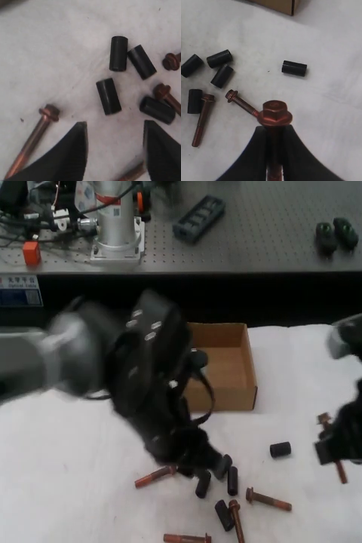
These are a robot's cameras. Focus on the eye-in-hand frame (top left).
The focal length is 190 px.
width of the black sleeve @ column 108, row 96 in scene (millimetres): 17
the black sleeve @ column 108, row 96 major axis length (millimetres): 34
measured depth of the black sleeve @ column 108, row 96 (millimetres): 177
